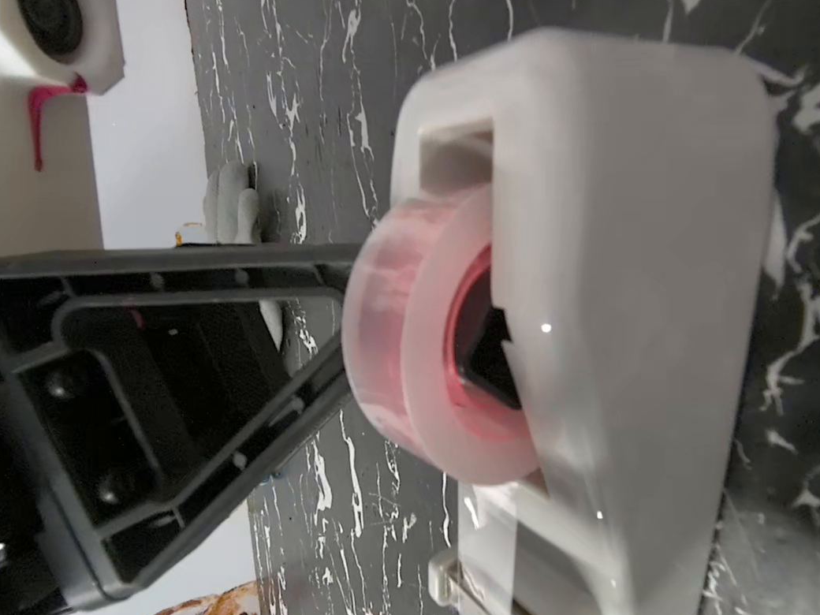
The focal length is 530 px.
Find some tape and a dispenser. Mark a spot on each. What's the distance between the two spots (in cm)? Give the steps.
Tape: pixel (430, 359), depth ~ 8.1 cm
Dispenser: pixel (633, 278), depth ~ 8.2 cm
Difference across the image ~ 3.3 cm
Depth difference = 8.2 - 8.1 = 0.1 cm
Straight-line distance = sqrt(difference across the image**2 + depth difference**2) = sqrt(3.3**2 + 0.1**2) = 3.3 cm
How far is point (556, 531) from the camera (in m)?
0.102
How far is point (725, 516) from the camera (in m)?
0.111
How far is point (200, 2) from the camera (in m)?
0.427
